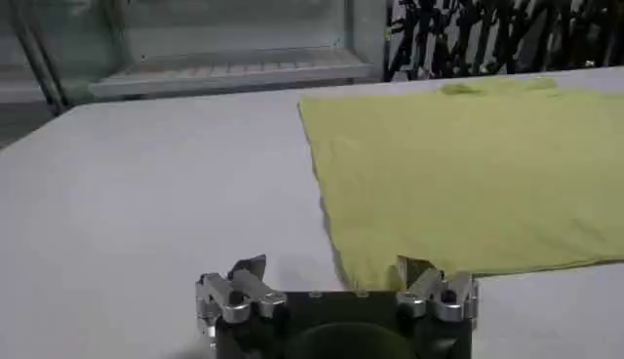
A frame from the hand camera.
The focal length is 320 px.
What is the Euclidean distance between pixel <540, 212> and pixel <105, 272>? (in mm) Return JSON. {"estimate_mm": 363}
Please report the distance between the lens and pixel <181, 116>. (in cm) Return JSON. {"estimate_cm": 52.8}
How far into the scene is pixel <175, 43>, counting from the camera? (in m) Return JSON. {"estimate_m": 1.279}
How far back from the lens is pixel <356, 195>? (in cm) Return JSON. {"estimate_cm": 31.4}
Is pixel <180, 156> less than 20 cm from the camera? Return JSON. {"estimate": false}
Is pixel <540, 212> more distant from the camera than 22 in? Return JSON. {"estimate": false}
